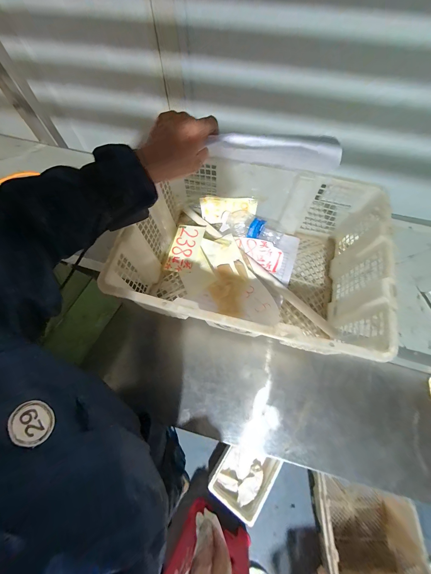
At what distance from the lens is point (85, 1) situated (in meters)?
0.462

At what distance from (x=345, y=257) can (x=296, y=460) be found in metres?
0.438

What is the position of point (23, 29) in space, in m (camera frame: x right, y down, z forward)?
(-0.456, -0.612, 0.520)

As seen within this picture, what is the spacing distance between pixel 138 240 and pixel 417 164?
721 millimetres

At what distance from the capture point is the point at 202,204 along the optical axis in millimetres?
556

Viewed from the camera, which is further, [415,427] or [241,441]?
[241,441]

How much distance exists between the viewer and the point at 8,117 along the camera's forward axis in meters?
0.770

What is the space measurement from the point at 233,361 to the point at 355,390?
281 millimetres

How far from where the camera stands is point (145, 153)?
29.4 centimetres

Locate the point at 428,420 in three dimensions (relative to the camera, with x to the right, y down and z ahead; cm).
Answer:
(45.9, 28.8, 47.1)

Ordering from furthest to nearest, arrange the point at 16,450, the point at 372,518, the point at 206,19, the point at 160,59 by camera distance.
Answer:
the point at 372,518
the point at 160,59
the point at 206,19
the point at 16,450

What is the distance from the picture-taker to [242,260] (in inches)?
20.27

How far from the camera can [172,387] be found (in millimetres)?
482

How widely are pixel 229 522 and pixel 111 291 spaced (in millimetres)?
1193

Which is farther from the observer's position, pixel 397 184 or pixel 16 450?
pixel 397 184

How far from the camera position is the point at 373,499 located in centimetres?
92.9

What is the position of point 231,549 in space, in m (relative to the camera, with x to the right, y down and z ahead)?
(0.066, 1.053, 0.878)

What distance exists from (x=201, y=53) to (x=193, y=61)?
0.026 metres

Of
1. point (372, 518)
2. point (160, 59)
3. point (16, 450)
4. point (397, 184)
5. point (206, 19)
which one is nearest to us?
point (16, 450)

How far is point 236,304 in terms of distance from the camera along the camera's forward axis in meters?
0.513

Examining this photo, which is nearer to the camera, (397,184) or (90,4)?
(90,4)

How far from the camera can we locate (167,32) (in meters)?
0.473

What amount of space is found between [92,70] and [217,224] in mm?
514
